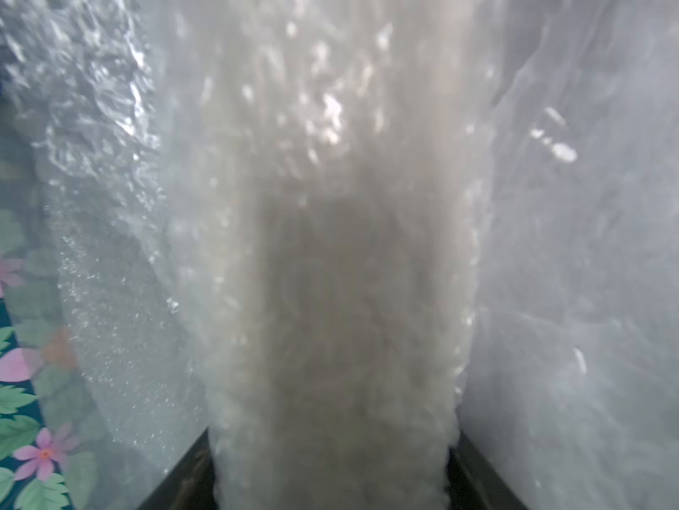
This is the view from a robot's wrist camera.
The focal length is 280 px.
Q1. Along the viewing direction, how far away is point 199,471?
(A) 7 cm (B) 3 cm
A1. A

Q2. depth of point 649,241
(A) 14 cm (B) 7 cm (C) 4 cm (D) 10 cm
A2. B

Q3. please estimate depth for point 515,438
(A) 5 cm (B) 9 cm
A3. B

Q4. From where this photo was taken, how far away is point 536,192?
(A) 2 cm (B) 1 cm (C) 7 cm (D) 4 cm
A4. C

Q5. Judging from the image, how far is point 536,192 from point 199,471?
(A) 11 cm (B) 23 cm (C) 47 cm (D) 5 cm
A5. A

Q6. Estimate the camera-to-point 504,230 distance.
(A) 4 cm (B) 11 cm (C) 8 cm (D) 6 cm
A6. C

